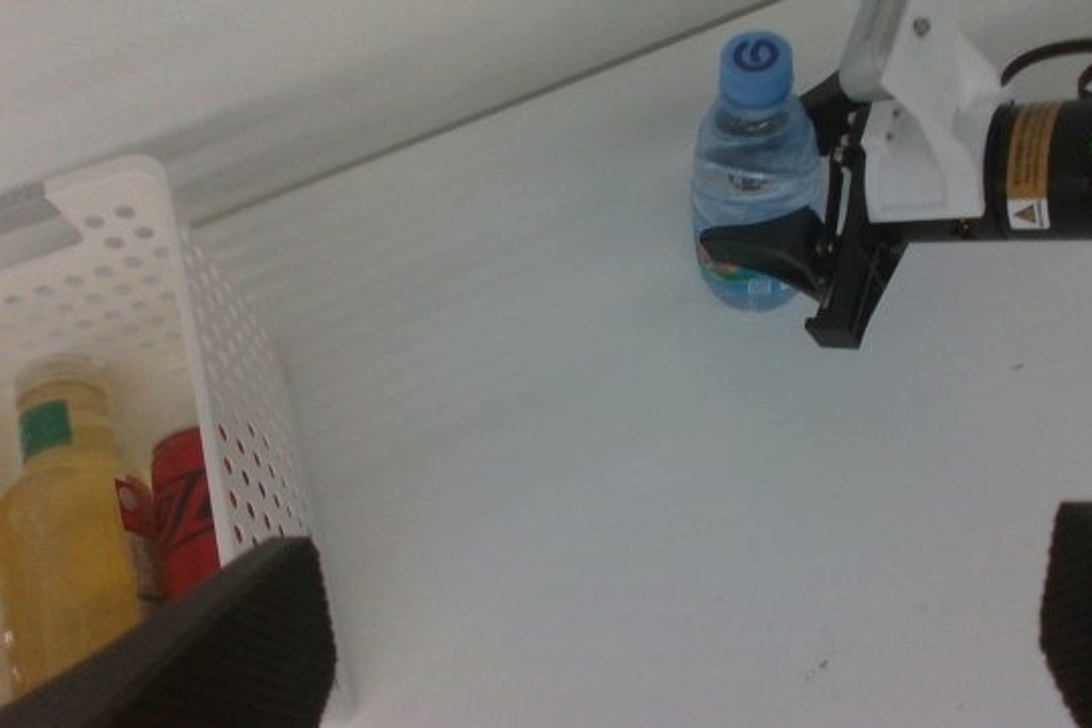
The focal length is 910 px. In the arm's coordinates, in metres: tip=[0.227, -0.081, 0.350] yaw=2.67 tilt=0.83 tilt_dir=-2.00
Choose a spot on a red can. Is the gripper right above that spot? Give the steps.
Red can: pixel (187, 532)
Going straight down, the gripper lands: below the image
Offset right in the image ~ -0.233 m
Offset up in the image ~ 0.099 m
Image right, in the arm's axes = (cos(yaw), sin(yaw)) = (cos(2.67), sin(2.67)) = (-0.891, 0.454)
Image up, in the arm's axes = (-sin(yaw), cos(yaw)) = (-0.454, -0.891)
Move = offset right * image right + offset up * image up = -0.233 * (-0.891, 0.454) + 0.099 * (-0.454, -0.891) = (0.163, -0.194) m
Goal = tip + move = (0.227, -0.081) + (0.163, -0.194) = (0.390, -0.275) m
Distance to move = sqrt(0.163**2 + (-0.194)**2) = 0.253 m
Lined up (within 0.02 m)? 0.253 >= 0.02, so no
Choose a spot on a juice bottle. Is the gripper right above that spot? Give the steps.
Juice bottle: pixel (77, 557)
Going straight down, the gripper lands: below the image
Offset right in the image ~ -0.280 m
Offset up in the image ~ 0.089 m
Image right, in the arm's axes = (cos(yaw), sin(yaw)) = (cos(2.67), sin(2.67)) = (-0.891, 0.454)
Image up, in the arm's axes = (-sin(yaw), cos(yaw)) = (-0.454, -0.891)
Move = offset right * image right + offset up * image up = -0.280 * (-0.891, 0.454) + 0.089 * (-0.454, -0.891) = (0.209, -0.206) m
Goal = tip + move = (0.227, -0.081) + (0.209, -0.206) = (0.436, -0.287) m
Distance to move = sqrt(0.209**2 + (-0.206)**2) = 0.293 m
Lined up (within 0.02 m)? 0.293 >= 0.02, so no
